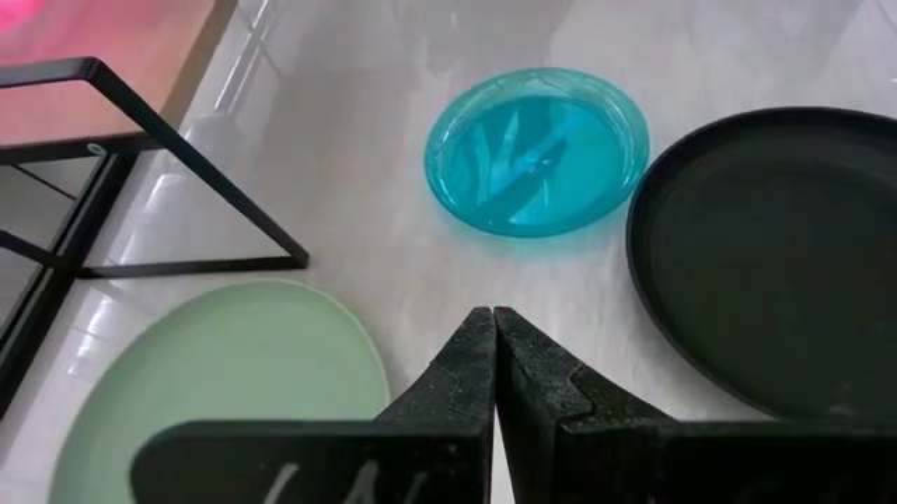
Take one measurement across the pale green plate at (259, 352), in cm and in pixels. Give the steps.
Real size ~ 18.6 cm
Edges: (72, 430), (363, 330)
Size in pixels = sqrt((363 - 72)**2 + (430 - 330)**2) = 308 px
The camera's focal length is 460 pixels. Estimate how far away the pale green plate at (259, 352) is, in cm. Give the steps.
Depth = focal length * real size / size in pixels = 460 * 18.6 / 308 = 27.8 cm
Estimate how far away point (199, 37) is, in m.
0.226
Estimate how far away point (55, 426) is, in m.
0.300
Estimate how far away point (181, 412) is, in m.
0.286
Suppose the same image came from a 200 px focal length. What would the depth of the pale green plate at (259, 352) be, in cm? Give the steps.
Depth = focal length * real size / size in pixels = 200 * 18.6 / 308 = 12.1 cm
